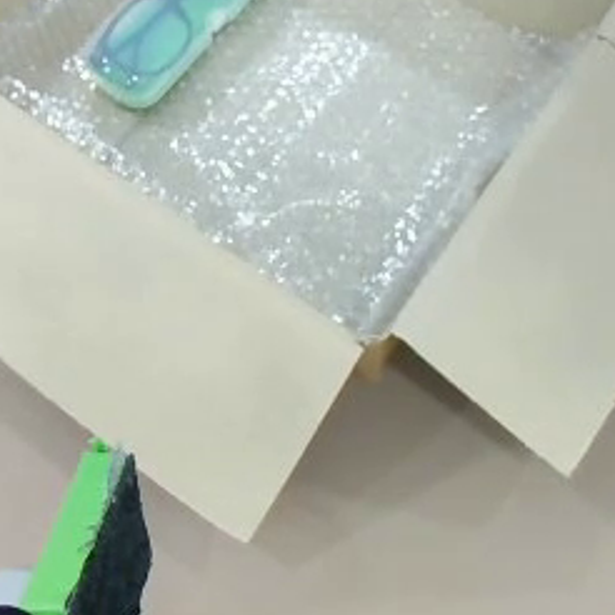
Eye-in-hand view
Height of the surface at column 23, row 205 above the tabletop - 0.076 meters
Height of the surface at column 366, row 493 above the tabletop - 0.000 meters
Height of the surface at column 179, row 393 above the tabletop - 0.062 meters
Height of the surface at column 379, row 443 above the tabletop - 0.000 meters
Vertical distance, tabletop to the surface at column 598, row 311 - 0.066 meters
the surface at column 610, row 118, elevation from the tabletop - 0.088 meters
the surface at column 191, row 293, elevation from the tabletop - 0.085 meters
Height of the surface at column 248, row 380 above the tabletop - 0.076 meters
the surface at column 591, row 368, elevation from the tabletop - 0.059 meters
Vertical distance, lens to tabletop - 0.511 meters
